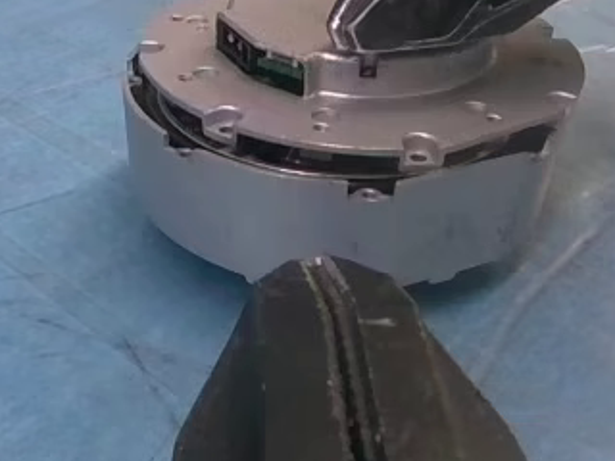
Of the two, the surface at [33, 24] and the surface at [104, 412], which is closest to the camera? Closer: the surface at [104, 412]
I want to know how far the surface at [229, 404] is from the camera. Its depth is about 7.1 cm.
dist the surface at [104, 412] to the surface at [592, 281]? Roughly 10.3 cm.
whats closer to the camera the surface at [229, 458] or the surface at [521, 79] I'd say the surface at [229, 458].
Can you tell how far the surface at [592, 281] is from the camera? Looks like 16.3 cm.
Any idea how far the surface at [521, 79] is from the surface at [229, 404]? That's roughly 10.5 cm.
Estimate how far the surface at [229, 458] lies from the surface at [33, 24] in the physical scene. Around 24.4 cm, point to point.
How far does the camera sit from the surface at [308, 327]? 7.9 cm, roughly.
